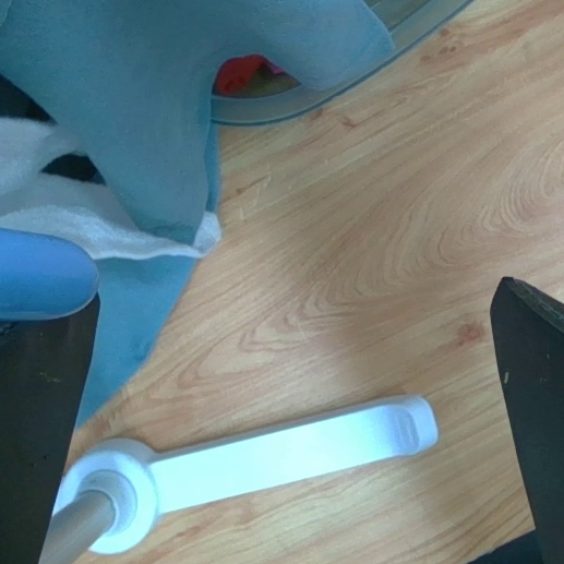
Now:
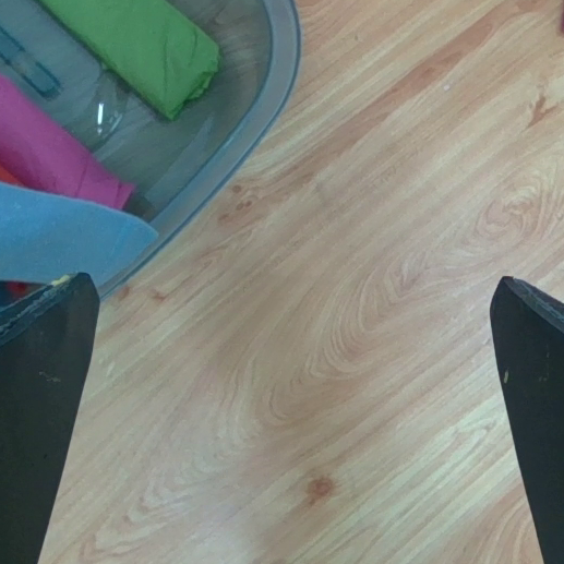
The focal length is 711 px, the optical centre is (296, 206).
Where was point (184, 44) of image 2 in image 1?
out of view
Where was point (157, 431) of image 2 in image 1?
[327, 248]
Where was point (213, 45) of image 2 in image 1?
out of view
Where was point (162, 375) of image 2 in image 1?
[340, 198]
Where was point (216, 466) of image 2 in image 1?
[376, 291]
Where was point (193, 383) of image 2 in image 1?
[368, 211]
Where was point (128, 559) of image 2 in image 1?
[282, 355]
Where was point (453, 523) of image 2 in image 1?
out of view
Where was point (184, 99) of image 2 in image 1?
out of view
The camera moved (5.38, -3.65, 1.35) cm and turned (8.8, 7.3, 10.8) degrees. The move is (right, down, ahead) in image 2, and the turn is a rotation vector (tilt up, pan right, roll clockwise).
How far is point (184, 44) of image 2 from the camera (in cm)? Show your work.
Match in image 1: out of view, so can't triangulate
Depth by eye ≈ 41.7 cm
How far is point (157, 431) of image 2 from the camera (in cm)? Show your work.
Match in image 1: (327, 248)
Lens distortion: small
Without the rotation = (327, 248) rotated by (-8.8, -7.3, -10.8) degrees = (254, 361)
Shift in x = 254 - 157 = 97 px
Pixels from centre = 254 - 296 = -42 px
Depth = (focal length × move right - pixels from centre × move ahead) / shift = (711 × 5.38 - (-42) × 1.35) / 97 = (3825.18 - (-56.7)) / 97 = 3881.88 / 97 = 40.0 cm
